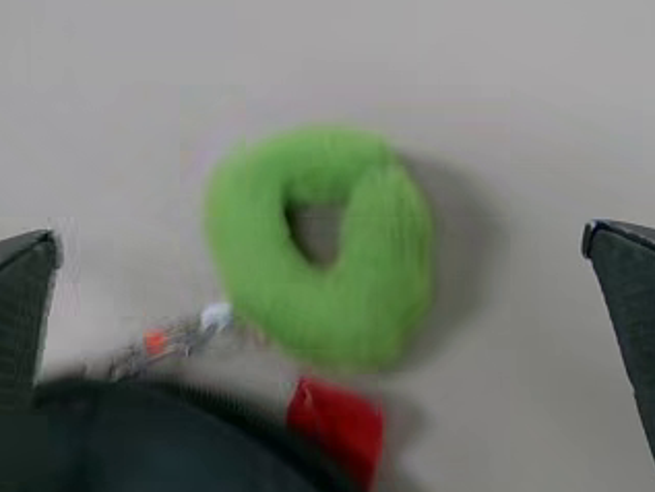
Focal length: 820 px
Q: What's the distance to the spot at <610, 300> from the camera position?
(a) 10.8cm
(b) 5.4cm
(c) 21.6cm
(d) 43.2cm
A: (a)
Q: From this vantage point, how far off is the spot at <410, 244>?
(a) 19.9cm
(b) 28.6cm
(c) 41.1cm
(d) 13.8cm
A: (a)
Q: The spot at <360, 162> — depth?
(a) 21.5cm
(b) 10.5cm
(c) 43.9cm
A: (a)
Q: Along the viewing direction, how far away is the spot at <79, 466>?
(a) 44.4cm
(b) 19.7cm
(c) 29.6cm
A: (b)
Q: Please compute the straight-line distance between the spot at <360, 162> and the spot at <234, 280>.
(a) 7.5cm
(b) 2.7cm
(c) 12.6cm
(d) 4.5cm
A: (d)
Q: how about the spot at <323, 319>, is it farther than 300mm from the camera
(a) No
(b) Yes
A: (a)
